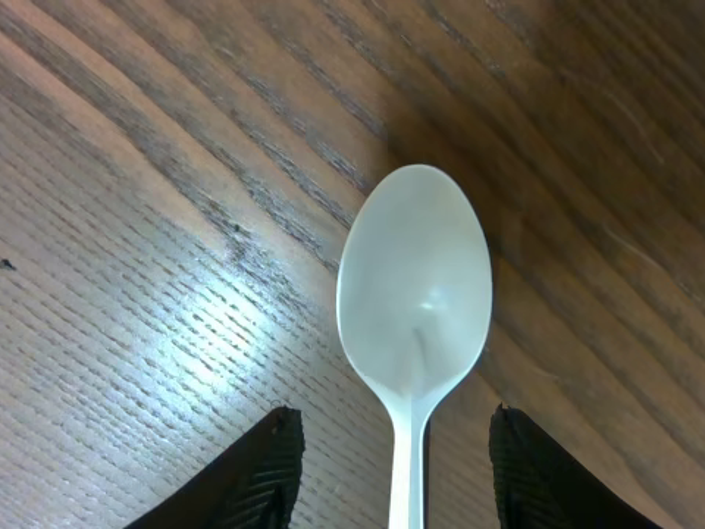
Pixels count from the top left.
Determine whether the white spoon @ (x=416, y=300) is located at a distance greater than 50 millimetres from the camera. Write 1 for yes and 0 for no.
1
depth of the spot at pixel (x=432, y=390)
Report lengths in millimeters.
119 millimetres
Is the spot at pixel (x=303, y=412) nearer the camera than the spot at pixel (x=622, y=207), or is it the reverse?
The spot at pixel (x=622, y=207)
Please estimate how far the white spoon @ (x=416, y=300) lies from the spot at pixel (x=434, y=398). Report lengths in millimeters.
26 millimetres
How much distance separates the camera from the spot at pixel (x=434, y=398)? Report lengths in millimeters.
120 millimetres
